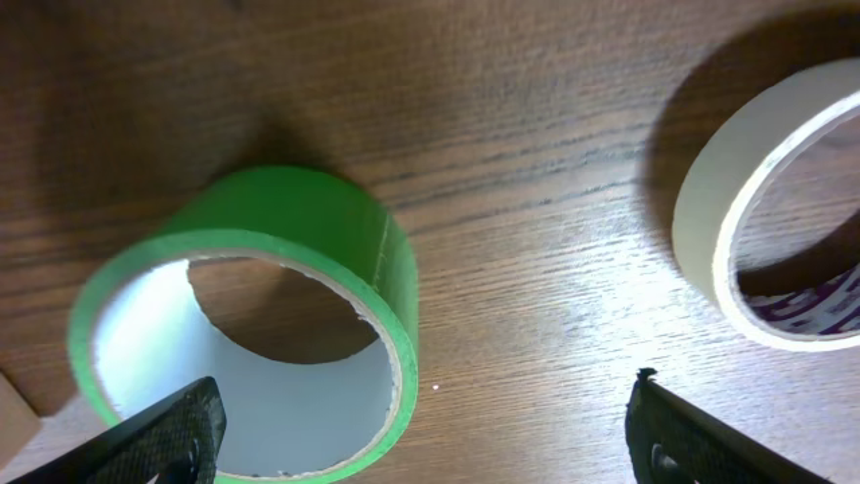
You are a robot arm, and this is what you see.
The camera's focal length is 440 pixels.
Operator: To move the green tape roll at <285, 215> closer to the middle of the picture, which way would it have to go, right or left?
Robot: Right
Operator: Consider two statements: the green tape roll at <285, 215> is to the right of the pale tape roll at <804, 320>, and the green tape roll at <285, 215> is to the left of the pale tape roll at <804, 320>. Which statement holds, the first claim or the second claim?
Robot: The second claim
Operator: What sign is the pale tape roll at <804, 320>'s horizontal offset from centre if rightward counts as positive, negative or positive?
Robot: Positive
